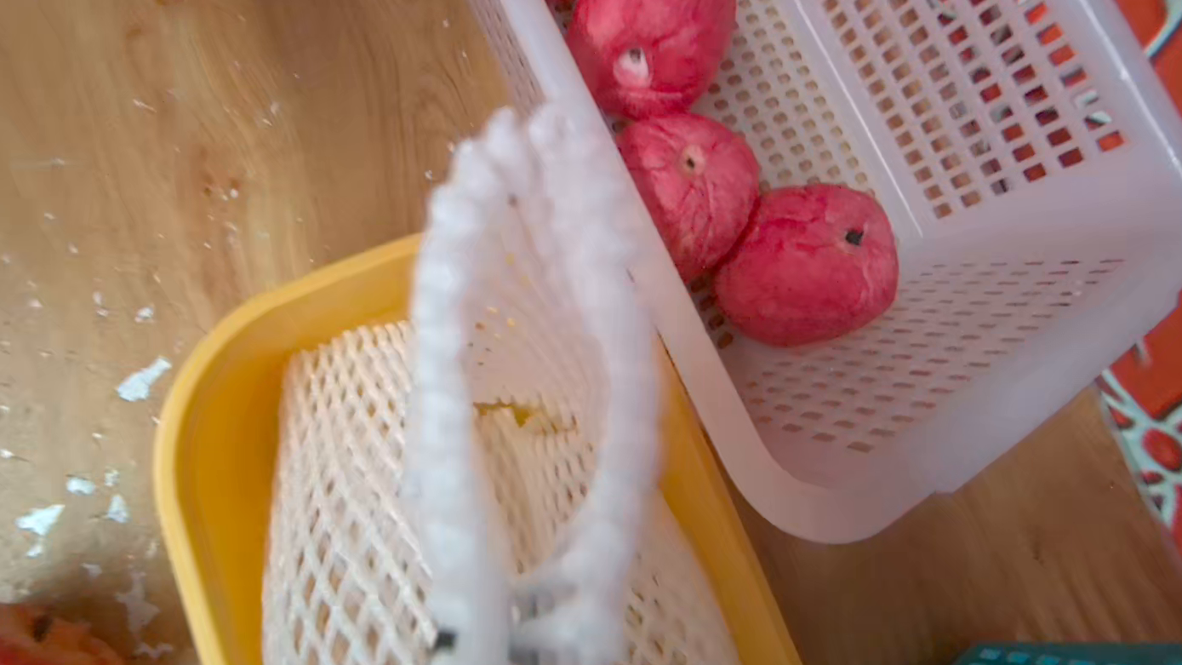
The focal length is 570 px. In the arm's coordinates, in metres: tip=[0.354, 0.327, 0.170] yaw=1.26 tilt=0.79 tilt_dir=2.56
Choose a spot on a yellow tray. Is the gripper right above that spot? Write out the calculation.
Yellow tray: pixel (190, 457)
Going straight down, the gripper lands at: (417, 526)
Error right in the picture ≈ -0.075 m
Error up in the picture ≈ 0.023 m
Picture right, in the arm's axes = (cos(yaw), sin(yaw)) = (cos(1.26), sin(1.26)) = (0.306, 0.952)
Picture up, in the arm's axes = (-sin(yaw), cos(yaw)) = (-0.952, 0.306)
Move = error right * picture right + error up * picture up = -0.075 * (0.306, 0.952) + 0.023 * (-0.952, 0.306) = (-0.045, -0.064) m
New position = tip + move = (0.354, 0.327) + (-0.045, -0.064) = (0.309, 0.263) m
Length of the move = sqrt((-0.045)^2 + (-0.064)^2) = 0.078 m
Lined up (within 0.02 m)? 0.078 >= 0.02, so no
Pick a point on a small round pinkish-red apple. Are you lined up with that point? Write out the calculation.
Small round pinkish-red apple: pixel (808, 272)
Going straight down, the gripper lands at: (417, 526)
Error right in the picture ≈ 0.144 m
Error up in the picture ≈ 0.094 m
Picture right, in the arm's axes = (cos(yaw), sin(yaw)) = (cos(1.26), sin(1.26)) = (0.306, 0.952)
Picture up, in the arm's axes = (-sin(yaw), cos(yaw)) = (-0.952, 0.306)
Move = error right * picture right + error up * picture up = 0.144 * (0.306, 0.952) + 0.094 * (-0.952, 0.306) = (-0.045, 0.166) m
New position = tip + move = (0.354, 0.327) + (-0.045, 0.166) = (0.309, 0.493) m
Length of the move = sqrt((-0.045)^2 + 0.166^2) = 0.172 m
Lined up (within 0.02 m)? 0.172 >= 0.02, so no
